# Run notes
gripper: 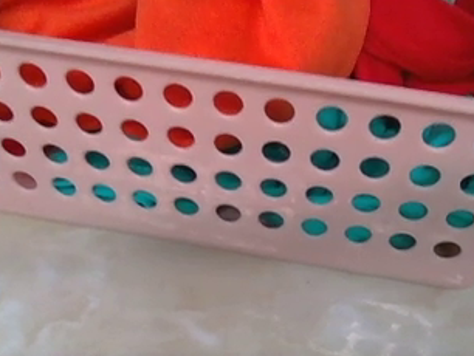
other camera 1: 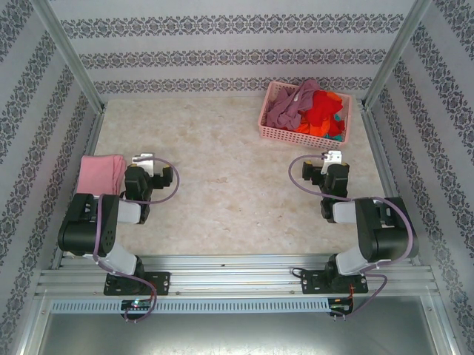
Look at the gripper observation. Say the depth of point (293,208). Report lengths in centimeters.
19.8 cm
